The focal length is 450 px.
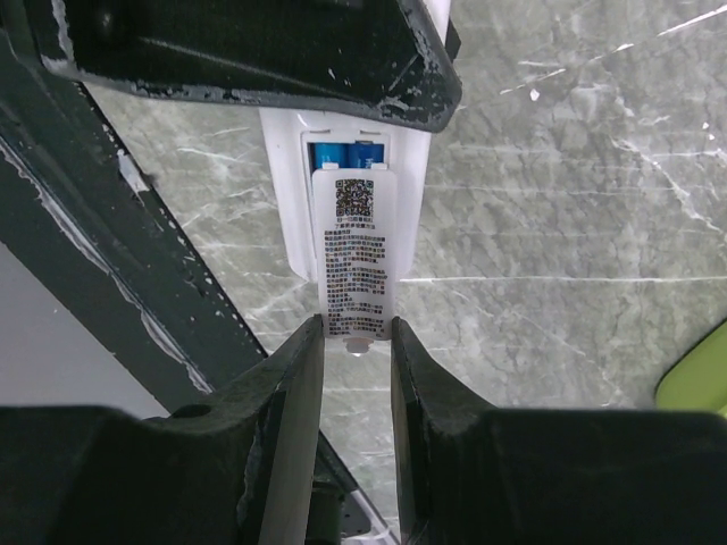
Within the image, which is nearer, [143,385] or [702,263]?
[702,263]

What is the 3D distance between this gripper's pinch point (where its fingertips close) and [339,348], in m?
0.247

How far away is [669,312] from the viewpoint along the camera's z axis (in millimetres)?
385

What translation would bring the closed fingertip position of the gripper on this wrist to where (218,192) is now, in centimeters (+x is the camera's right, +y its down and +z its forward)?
(-10.0, -7.2, 15.7)

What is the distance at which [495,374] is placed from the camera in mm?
418

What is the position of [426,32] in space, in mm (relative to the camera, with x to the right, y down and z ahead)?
(11, -49, 91)

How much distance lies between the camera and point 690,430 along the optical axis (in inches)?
1.26

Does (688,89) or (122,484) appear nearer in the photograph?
(122,484)

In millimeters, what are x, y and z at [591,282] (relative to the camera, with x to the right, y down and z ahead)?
(179, 10, 362)

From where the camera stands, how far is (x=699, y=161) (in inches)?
12.14

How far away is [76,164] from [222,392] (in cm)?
27.8

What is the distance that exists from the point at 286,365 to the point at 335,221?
48 millimetres

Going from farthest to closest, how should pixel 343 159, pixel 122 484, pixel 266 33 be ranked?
pixel 343 159
pixel 266 33
pixel 122 484

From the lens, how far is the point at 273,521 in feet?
0.251

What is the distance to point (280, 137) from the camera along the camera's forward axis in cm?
12.2

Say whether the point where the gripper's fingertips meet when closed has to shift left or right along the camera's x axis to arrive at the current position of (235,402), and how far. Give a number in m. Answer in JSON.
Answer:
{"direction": "left", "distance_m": 0.018}

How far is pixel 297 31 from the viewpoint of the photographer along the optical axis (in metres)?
0.090

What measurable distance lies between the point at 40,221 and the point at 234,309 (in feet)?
0.480

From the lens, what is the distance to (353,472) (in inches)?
19.60

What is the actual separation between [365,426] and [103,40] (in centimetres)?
42.4

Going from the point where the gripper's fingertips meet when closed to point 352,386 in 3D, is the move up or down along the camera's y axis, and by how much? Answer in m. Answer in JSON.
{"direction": "down", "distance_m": 0.090}

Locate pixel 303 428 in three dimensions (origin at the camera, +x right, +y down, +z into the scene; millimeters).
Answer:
(-16, 37, 103)

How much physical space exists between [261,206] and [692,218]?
1.048 ft

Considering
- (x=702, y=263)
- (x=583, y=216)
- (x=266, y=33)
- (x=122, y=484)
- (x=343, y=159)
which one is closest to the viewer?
(x=122, y=484)

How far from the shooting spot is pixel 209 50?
9.1 centimetres

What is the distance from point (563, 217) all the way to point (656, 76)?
104 millimetres

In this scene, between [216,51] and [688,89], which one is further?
[688,89]
